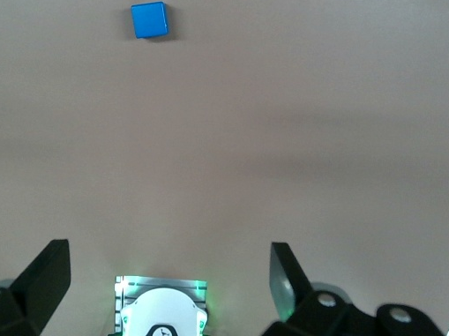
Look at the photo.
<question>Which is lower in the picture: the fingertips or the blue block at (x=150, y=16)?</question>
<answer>the fingertips</answer>
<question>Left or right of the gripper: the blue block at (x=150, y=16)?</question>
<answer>left</answer>
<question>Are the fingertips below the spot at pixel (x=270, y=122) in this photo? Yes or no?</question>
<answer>yes</answer>
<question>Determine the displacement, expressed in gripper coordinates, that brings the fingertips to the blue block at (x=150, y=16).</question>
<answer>left 5.5 cm, then up 18.4 cm, then forward 37.7 cm</answer>
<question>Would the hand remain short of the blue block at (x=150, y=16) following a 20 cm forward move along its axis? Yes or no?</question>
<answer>yes</answer>
